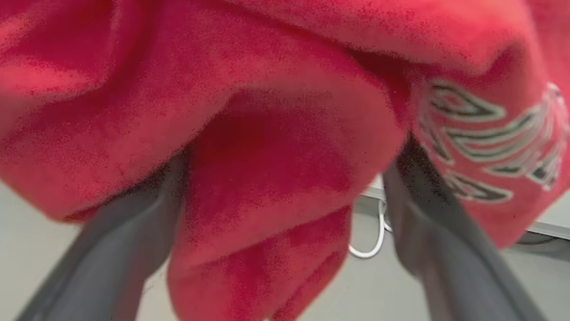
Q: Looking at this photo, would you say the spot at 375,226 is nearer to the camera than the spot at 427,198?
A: no
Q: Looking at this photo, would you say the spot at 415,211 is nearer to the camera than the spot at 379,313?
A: yes
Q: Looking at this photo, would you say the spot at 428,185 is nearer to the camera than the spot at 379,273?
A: yes
